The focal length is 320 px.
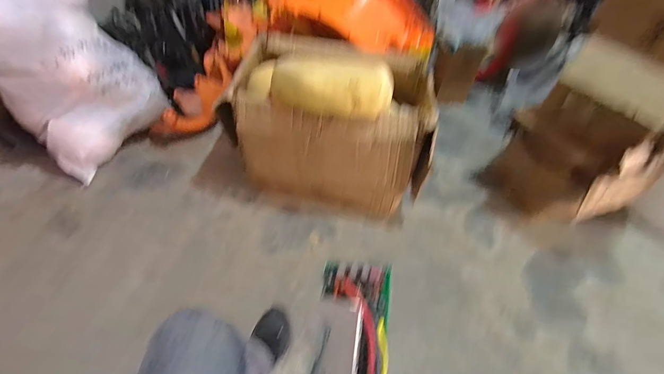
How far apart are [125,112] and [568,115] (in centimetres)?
162.8

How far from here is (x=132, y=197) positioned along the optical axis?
48.90 inches

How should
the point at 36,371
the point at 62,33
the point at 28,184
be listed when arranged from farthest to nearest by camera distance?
1. the point at 28,184
2. the point at 62,33
3. the point at 36,371

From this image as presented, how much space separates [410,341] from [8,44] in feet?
5.745

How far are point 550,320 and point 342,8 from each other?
1342mm

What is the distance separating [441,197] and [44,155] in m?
1.665

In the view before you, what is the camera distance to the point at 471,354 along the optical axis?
0.881 meters

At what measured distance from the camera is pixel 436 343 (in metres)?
0.902

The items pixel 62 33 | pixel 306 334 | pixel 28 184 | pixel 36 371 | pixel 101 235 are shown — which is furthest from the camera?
pixel 28 184

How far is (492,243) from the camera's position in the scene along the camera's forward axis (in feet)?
3.667

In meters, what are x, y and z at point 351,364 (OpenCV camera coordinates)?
(0.019, 0.177, 0.320)

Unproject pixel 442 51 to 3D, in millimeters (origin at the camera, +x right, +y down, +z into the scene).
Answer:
(521, -638, 1512)

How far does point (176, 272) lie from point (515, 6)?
6.139 feet

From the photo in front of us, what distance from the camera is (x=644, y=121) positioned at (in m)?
0.840

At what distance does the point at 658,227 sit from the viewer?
3.527 feet

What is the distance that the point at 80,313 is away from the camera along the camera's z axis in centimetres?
95.5

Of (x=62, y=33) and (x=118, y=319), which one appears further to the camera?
(x=62, y=33)

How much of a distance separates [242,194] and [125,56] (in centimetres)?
73.4

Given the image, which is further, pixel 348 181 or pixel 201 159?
pixel 201 159

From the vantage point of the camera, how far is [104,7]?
160.7 cm

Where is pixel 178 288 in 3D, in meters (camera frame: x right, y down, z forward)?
(-0.480, 0.316, 1.003)

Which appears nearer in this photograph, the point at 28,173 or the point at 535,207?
the point at 535,207

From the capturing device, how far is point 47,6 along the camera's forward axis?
121.1cm
